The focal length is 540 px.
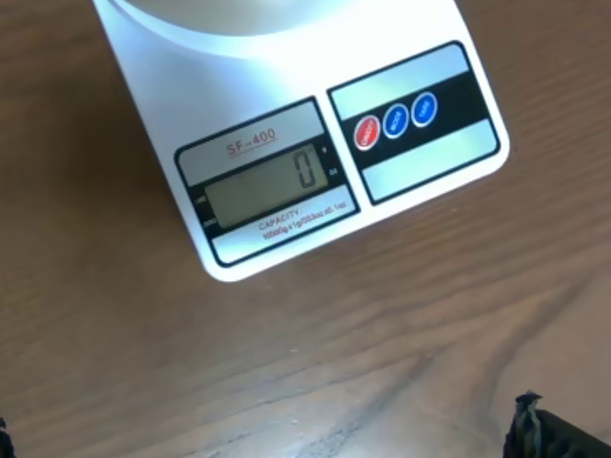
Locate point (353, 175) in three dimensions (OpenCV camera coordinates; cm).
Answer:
(2.1, -2.3, 24.2)

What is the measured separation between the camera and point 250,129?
0.770ft

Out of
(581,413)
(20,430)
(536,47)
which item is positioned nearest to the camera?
(20,430)

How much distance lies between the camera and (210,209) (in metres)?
0.23

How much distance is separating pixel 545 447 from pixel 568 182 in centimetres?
21.1

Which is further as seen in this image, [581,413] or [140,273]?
[581,413]

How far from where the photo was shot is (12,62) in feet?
0.80

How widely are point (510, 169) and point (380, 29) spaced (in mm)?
92

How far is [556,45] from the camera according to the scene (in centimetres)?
28.3

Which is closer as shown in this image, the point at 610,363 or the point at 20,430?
the point at 20,430

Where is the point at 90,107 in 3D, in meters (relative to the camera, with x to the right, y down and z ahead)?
(-0.100, -0.057, 0.246)

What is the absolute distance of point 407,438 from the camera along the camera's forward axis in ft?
0.81

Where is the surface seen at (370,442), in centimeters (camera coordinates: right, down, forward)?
(2.9, 9.6, 24.4)

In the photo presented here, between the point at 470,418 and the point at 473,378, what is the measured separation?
0.72 inches

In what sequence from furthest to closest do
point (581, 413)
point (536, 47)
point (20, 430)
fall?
point (536, 47)
point (581, 413)
point (20, 430)

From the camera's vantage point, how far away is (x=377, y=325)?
0.825 ft

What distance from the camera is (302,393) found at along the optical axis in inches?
9.55

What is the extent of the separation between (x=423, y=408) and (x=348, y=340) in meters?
0.05

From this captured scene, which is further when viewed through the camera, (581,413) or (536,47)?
(536,47)

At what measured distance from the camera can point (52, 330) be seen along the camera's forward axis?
230 millimetres

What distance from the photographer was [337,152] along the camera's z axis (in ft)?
0.79

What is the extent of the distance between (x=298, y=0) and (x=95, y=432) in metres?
0.19

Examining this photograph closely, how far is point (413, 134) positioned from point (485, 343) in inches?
4.04
